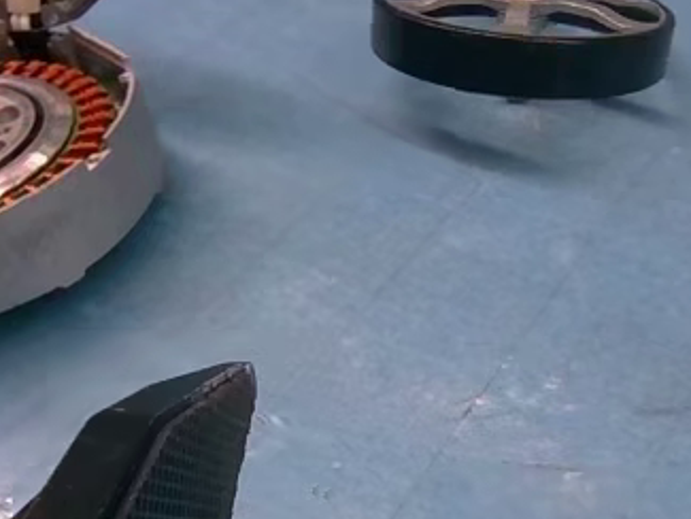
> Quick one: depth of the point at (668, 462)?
Approximately 159 millimetres.
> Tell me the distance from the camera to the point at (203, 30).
Approximately 300 millimetres.
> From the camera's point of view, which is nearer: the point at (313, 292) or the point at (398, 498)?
The point at (398, 498).
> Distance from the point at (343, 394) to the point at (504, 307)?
Approximately 43 millimetres.
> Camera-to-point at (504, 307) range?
Approximately 193 millimetres.
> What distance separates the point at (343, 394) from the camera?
Approximately 182 millimetres.
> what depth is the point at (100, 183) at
Approximately 197 millimetres.
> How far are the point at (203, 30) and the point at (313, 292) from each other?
Approximately 134 millimetres.
